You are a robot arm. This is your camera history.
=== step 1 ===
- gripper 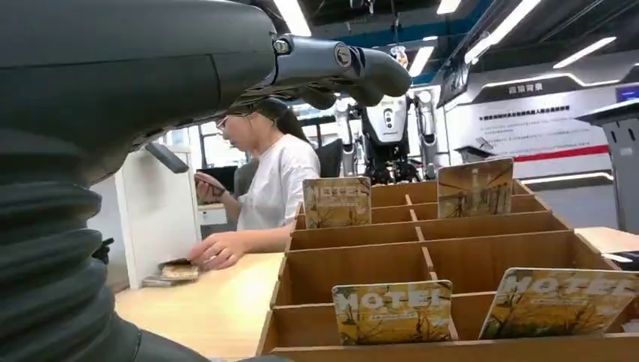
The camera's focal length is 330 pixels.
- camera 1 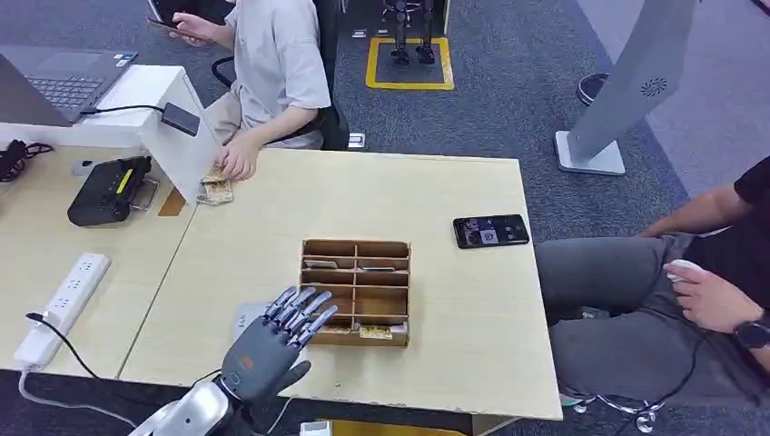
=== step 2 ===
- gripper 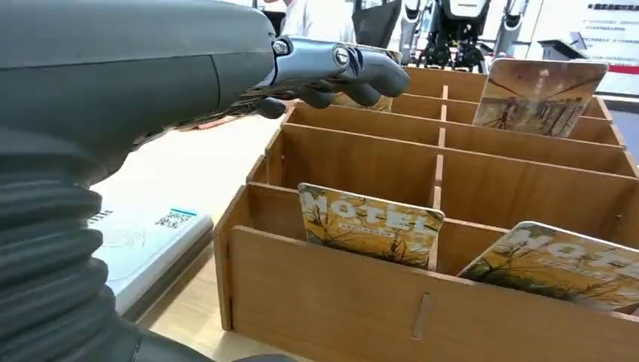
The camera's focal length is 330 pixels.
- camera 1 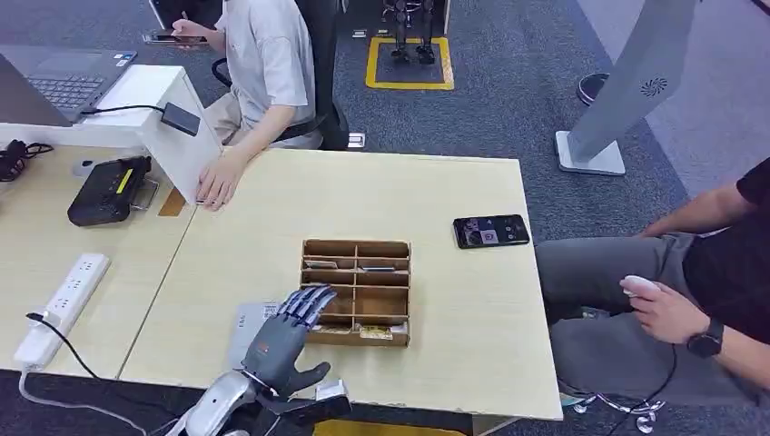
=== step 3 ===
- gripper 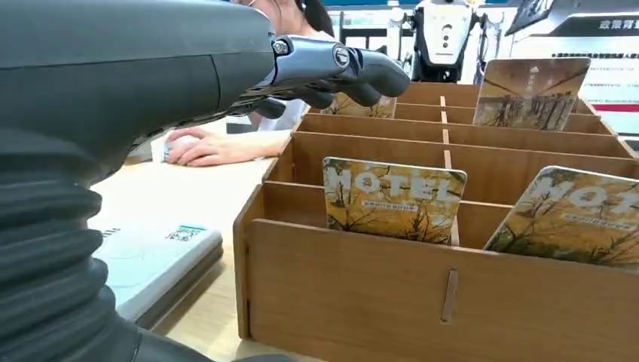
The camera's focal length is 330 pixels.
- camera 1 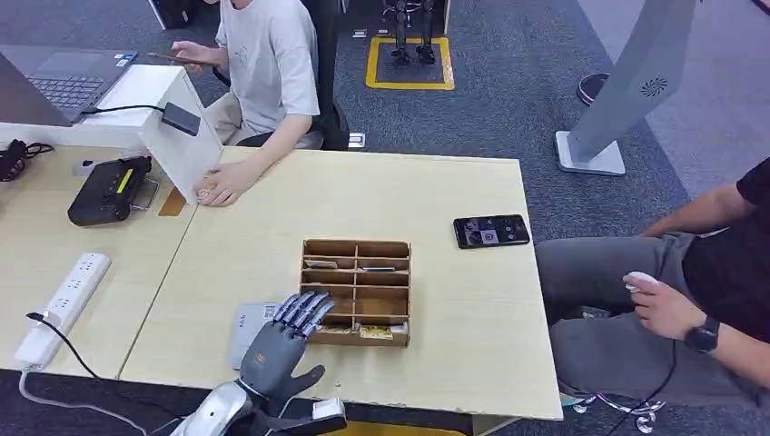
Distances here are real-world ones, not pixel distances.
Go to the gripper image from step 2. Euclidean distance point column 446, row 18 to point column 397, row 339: 232.7 cm.
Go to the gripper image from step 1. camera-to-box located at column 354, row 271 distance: 21.9 cm.
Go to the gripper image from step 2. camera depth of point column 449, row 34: 208.3 cm.
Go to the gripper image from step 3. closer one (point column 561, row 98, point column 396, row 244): Point column 396, row 244.
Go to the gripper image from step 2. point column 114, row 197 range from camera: 24.0 cm.
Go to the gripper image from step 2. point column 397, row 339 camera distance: 14.1 cm.
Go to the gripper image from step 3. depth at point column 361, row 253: 13.6 cm.
